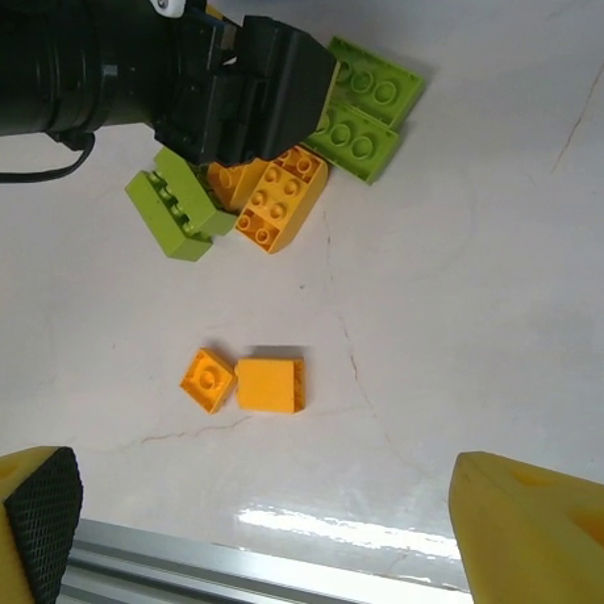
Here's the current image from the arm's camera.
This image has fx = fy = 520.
Query: If the gripper's fingertips can travel only 20 inches, is the green brick near 373,84 within reach? Return a boolean.
Result: true
Query: The green brick near 373,84 doesn't move. Which way, right or left, does the orange lego near 209,379 need to travel in the image to reach it?
Result: right
Query: Can you tell me whether the lime green lego near 180,241 is within 4 inches of the gripper's fingertips in a straight line? Return a boolean.
Result: false
